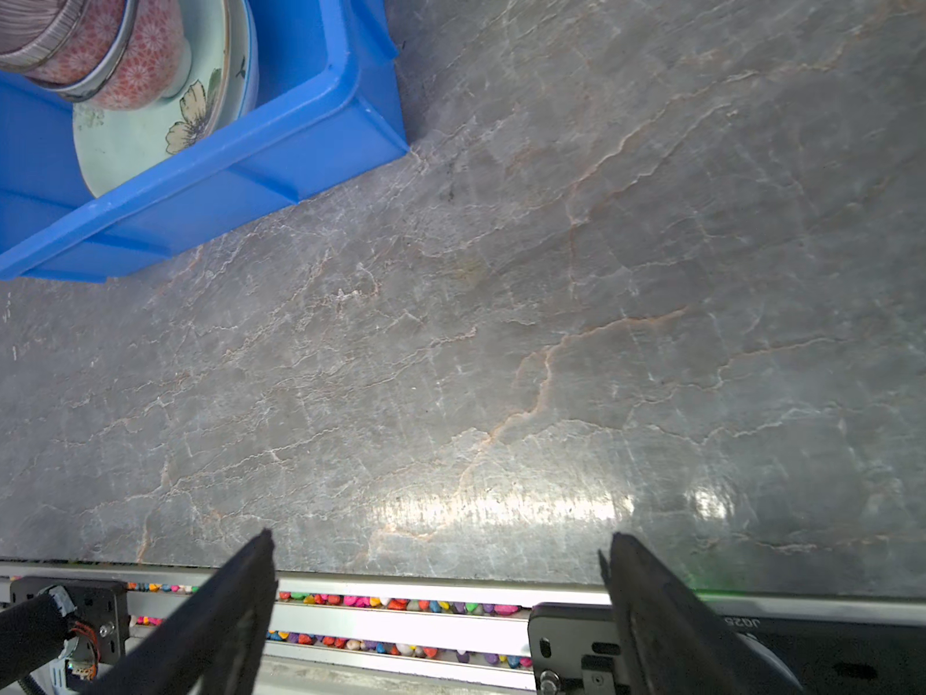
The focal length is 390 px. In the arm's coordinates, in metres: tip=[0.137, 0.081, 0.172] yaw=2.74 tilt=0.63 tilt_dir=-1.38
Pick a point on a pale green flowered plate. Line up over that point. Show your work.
Pale green flowered plate: pixel (121, 141)
Where the gripper would land: (536, 432)
Gap right in the image ≈ -0.351 m
Gap up in the image ≈ 0.223 m
Image right, in the arm's axes = (cos(yaw), sin(yaw)) = (cos(2.74), sin(2.74)) = (-0.920, 0.391)
Image up, in the arm's axes = (-sin(yaw), cos(yaw)) = (-0.391, -0.920)
Move = gap right * image right + gap up * image up = -0.351 * (-0.920, 0.391) + 0.223 * (-0.391, -0.920) = (0.236, -0.342) m
Target = tip + move = (0.137, 0.081) + (0.236, -0.342) = (0.373, -0.261) m
Distance to move = sqrt(0.236^2 + (-0.342)^2) = 0.416 m
Already lined up (within 0.02 m)? 0.416 >= 0.02, so no
